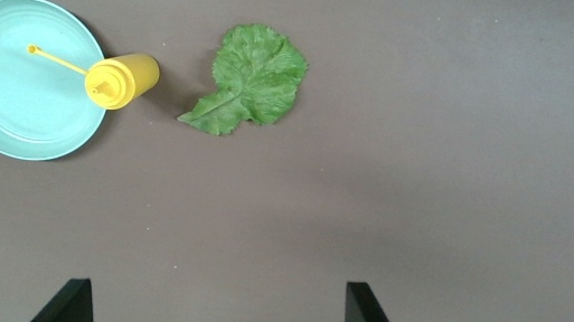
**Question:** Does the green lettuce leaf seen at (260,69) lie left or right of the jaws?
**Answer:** Right for the green lettuce leaf seen at (260,69).

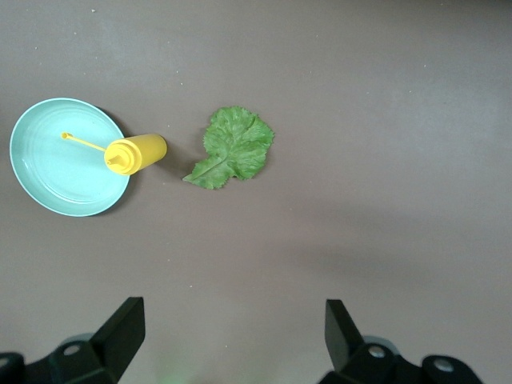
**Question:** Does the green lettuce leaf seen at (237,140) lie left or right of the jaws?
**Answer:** Left for the green lettuce leaf seen at (237,140).

